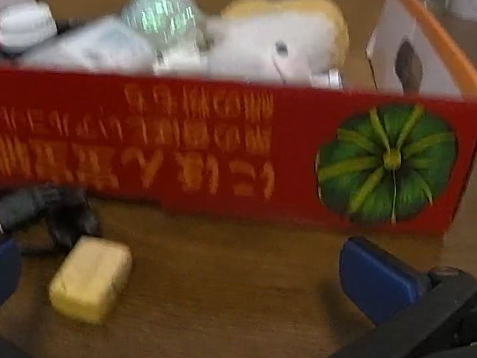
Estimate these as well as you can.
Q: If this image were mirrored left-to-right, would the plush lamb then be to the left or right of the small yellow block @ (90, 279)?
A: left
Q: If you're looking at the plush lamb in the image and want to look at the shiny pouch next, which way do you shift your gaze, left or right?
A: left
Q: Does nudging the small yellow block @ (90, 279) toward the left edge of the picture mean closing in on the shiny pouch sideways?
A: no
